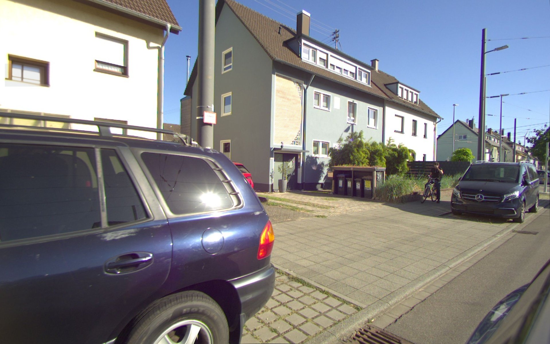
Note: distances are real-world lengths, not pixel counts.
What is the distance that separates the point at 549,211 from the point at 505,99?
73.1ft

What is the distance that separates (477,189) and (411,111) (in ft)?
59.4

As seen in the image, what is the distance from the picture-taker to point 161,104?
35.8 ft

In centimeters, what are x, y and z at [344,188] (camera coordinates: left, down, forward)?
(-375, 96, 1459)

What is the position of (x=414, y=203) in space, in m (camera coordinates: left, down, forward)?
(-5.73, 1.35, 11.38)

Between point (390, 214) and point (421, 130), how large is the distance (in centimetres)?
2120

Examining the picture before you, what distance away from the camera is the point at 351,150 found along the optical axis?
1558cm

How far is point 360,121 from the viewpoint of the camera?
20.3 m

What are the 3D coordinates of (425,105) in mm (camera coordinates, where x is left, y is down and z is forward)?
(-14872, -5824, 27477)

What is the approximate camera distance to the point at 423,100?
1179 inches

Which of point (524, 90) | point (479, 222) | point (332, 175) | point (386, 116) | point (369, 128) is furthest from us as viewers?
point (386, 116)

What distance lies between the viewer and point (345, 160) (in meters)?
15.9

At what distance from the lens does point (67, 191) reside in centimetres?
143

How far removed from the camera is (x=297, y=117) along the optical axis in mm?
16191

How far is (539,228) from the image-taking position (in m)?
7.69

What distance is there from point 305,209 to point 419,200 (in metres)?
6.18

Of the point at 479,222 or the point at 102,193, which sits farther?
the point at 479,222

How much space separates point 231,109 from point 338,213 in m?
11.1

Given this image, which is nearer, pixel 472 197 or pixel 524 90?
pixel 472 197

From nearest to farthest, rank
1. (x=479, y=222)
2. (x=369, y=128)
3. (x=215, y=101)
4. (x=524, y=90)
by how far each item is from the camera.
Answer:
(x=215, y=101), (x=479, y=222), (x=524, y=90), (x=369, y=128)

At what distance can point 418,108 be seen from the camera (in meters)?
25.7

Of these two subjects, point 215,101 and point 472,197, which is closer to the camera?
point 215,101

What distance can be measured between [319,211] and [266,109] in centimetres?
762
